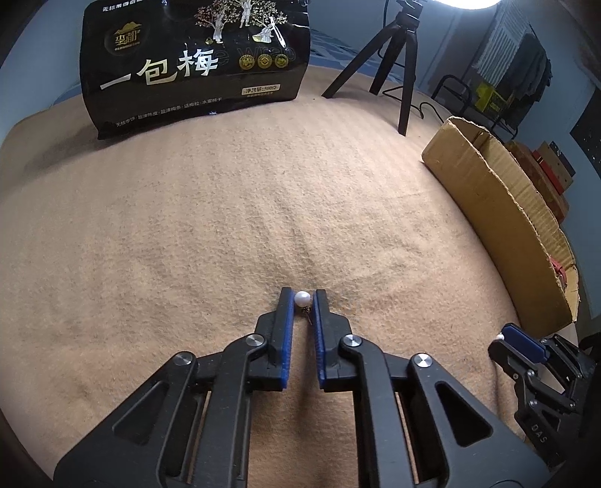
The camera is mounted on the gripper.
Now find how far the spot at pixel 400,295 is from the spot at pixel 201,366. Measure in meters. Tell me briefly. 0.119 m or so.
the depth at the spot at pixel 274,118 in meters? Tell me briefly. It's 0.211 m away.
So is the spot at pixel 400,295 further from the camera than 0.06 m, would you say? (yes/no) yes
